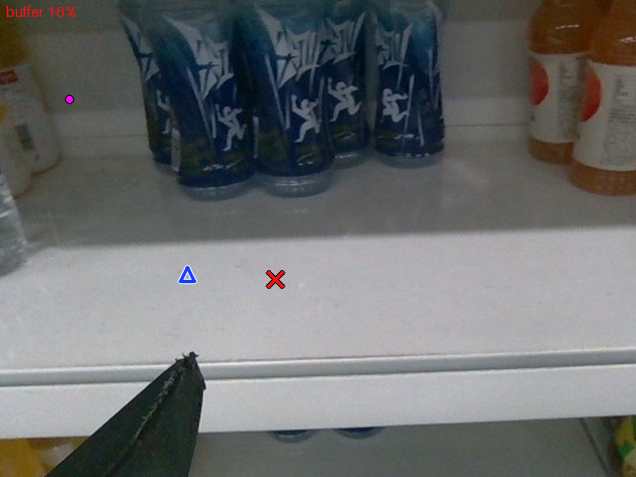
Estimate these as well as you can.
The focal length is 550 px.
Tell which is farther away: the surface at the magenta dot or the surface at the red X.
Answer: The surface at the magenta dot.
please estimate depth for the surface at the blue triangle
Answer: 365 mm.
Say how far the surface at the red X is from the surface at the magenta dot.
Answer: 355 mm.
